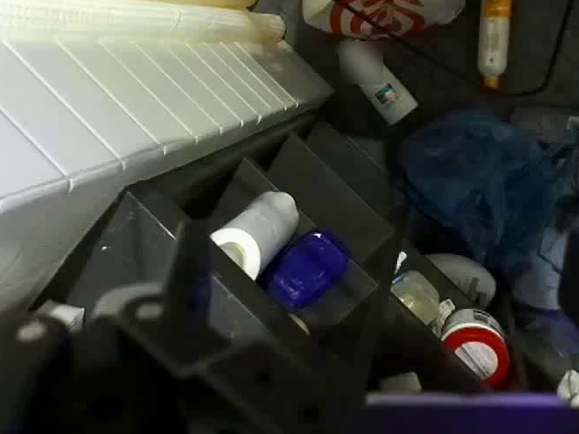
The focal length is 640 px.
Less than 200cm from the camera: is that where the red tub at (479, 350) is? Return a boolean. true
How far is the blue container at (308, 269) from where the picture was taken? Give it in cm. 82.7cm
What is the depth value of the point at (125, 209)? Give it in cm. 58.4cm
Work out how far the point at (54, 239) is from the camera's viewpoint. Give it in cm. 53.3cm
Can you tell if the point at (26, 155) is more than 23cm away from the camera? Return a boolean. true
